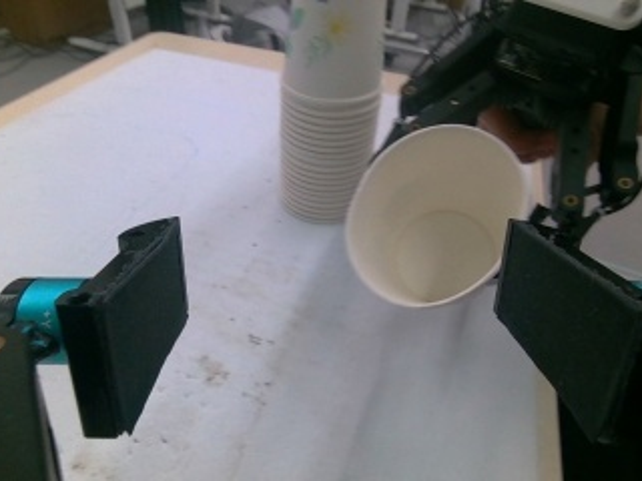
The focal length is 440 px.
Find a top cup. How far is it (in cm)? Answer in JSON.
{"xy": [334, 51], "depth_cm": 26.0}
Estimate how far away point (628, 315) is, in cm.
6.6
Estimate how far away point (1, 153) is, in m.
0.40
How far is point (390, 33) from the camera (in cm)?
251.2
